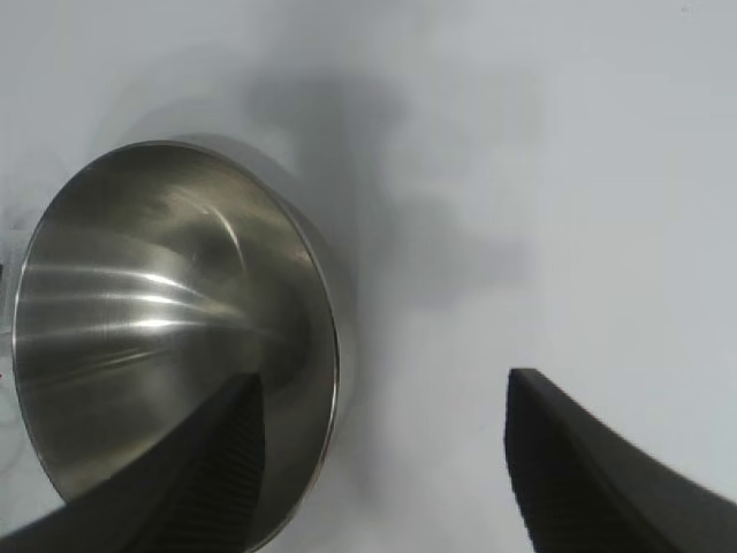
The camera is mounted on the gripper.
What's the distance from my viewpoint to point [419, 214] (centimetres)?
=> The depth is 31.6 cm.
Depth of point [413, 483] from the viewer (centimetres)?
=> Around 30.8 cm.
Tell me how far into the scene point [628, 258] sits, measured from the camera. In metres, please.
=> Approximately 0.280 m.
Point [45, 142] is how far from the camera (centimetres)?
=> I'd say 41.0 cm.
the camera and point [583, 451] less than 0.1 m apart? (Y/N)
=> Y
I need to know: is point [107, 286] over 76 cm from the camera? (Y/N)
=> N
